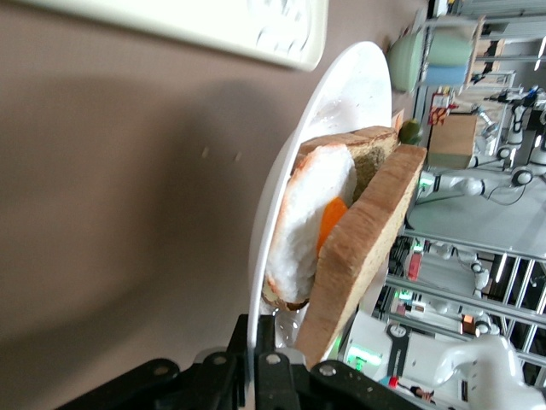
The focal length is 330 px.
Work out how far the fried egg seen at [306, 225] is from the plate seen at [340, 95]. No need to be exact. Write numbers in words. Nine centimetres
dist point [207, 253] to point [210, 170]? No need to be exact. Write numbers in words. Six centimetres
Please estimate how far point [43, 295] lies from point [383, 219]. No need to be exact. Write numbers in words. Sixteen centimetres
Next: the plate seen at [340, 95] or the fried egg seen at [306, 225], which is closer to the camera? The fried egg
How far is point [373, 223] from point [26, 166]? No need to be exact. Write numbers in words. Fifteen centimetres
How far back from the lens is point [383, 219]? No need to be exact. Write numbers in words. Sixteen centimetres
